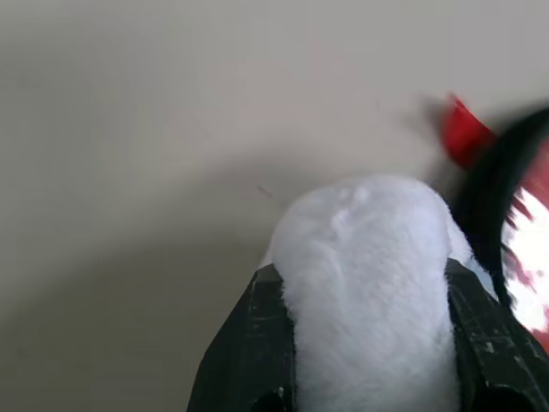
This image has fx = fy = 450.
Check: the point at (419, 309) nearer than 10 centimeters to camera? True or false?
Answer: true
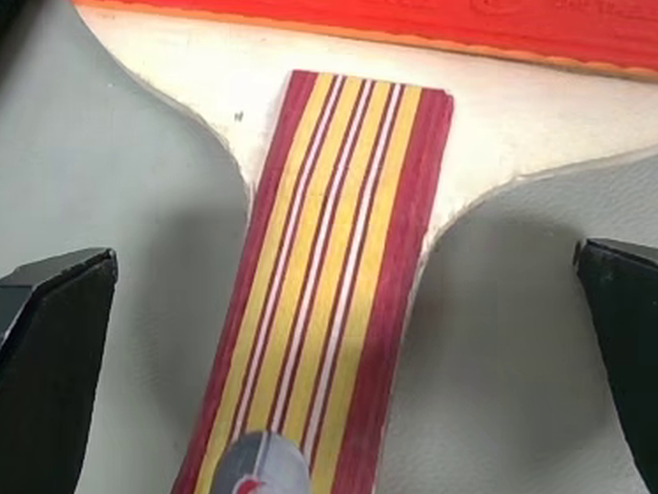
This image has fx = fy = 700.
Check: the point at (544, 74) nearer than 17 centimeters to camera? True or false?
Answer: true
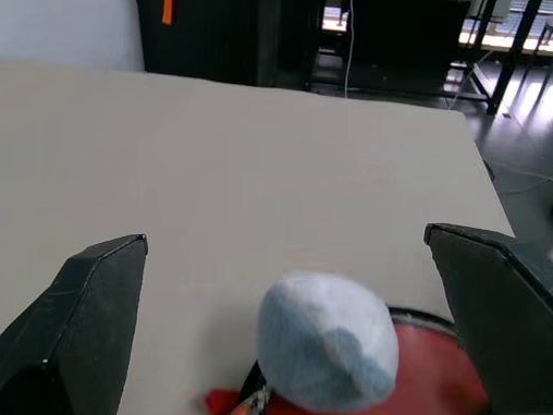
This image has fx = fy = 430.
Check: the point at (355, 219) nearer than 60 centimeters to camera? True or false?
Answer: true
